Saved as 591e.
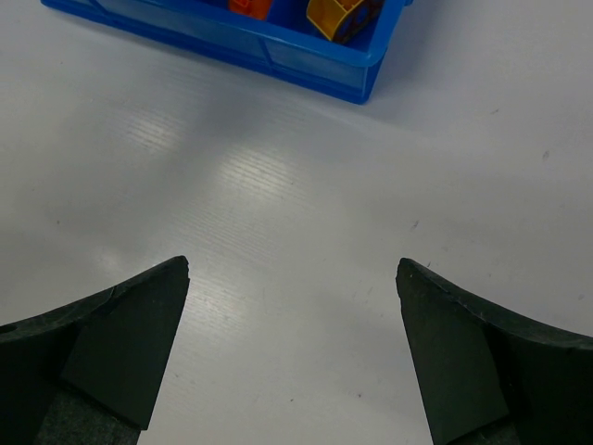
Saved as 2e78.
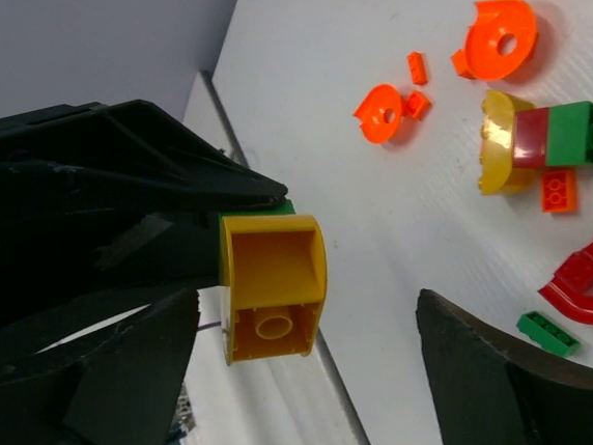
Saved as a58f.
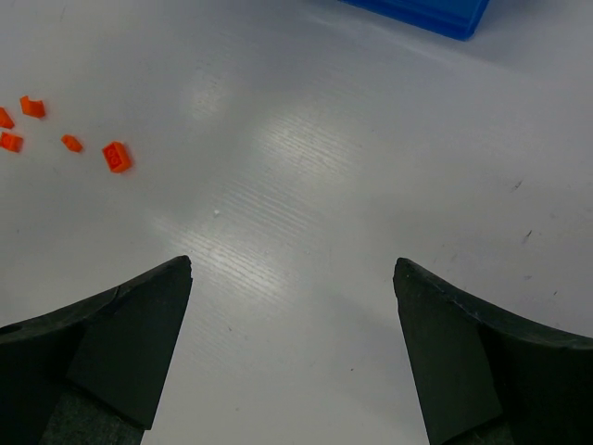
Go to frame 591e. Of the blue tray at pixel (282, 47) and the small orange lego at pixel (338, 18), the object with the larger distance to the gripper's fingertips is the small orange lego.
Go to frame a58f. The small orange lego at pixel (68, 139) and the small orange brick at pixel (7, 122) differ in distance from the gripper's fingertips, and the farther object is the small orange brick.
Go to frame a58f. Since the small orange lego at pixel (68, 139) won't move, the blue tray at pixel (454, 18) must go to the left in the image to meet it.
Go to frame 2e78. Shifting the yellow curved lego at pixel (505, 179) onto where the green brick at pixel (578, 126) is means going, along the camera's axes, 0.02 metres to the right, 0.02 metres up and 0.03 metres back.
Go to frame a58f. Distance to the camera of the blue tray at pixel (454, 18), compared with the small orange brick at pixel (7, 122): closer.
